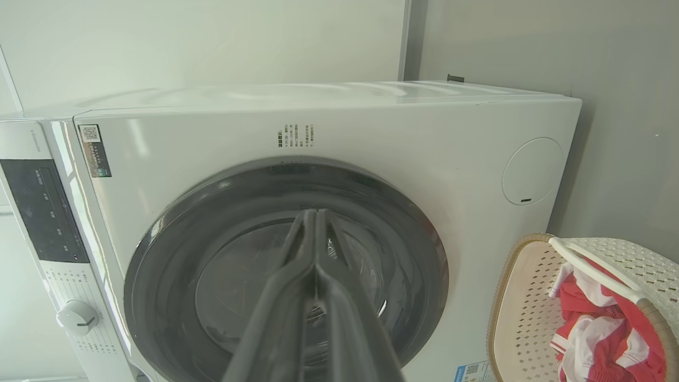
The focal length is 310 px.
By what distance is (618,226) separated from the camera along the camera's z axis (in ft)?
1.479

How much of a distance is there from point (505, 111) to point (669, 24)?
20.1cm

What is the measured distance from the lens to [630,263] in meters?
0.347

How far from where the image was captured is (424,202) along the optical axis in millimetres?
484

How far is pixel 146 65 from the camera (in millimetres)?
984

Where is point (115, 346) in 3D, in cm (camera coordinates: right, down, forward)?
(-39.9, 27.6, 52.4)

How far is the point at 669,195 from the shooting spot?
0.386 metres

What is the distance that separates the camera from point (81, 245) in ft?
1.517

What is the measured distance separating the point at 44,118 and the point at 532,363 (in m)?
0.823

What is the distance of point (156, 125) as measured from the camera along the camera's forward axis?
0.389 metres

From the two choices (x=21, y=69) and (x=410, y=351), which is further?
(x=21, y=69)

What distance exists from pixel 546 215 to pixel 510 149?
145 millimetres

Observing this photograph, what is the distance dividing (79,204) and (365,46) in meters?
0.890

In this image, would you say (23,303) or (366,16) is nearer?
(366,16)

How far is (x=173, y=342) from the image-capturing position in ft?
1.540

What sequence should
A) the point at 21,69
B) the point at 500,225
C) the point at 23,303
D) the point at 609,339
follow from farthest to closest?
the point at 23,303 > the point at 21,69 > the point at 500,225 > the point at 609,339

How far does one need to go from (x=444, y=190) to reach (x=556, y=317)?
0.293 meters

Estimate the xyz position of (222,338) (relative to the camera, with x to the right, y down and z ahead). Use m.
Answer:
(-0.202, 0.256, 0.524)

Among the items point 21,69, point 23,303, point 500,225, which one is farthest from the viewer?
point 23,303

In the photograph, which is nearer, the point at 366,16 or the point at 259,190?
the point at 259,190

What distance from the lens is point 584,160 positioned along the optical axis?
1.652ft

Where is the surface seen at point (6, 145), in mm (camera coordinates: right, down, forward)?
(-468, -65, 418)

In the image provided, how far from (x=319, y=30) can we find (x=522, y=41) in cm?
59.6
